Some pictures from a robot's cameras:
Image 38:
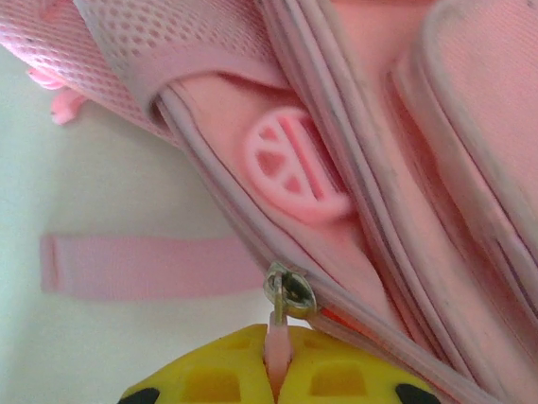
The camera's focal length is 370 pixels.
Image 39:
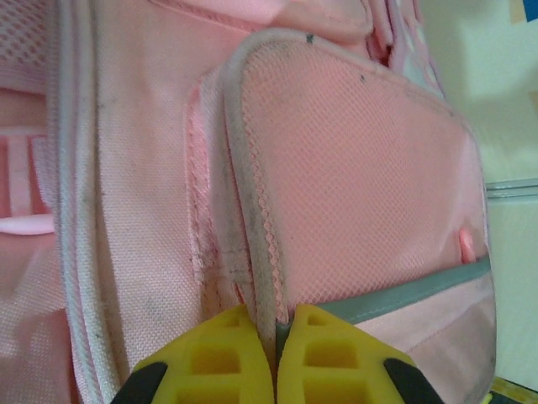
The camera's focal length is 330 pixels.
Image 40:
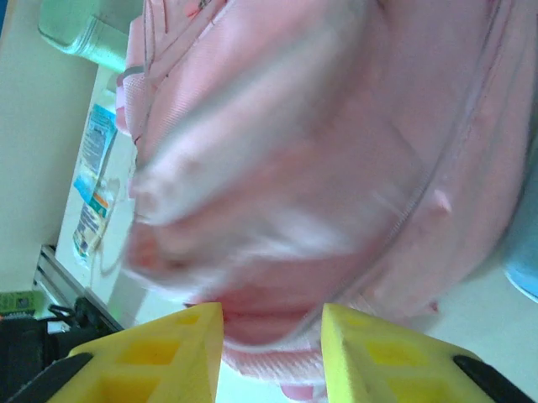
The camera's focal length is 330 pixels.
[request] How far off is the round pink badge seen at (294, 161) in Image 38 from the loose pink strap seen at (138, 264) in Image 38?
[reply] 0.120 metres.
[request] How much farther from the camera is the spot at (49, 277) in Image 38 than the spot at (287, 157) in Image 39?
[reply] 0.064 metres.
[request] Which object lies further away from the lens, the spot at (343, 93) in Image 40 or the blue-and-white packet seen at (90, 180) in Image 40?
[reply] The blue-and-white packet seen at (90, 180) in Image 40.
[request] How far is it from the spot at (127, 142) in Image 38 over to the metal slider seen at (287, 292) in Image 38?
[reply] 0.138 metres.
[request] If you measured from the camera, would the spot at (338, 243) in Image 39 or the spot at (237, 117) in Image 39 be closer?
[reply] The spot at (237, 117) in Image 39.
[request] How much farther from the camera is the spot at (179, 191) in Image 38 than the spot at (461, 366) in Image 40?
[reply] 0.125 metres.
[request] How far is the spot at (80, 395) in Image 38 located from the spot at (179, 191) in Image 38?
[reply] 0.107 metres.
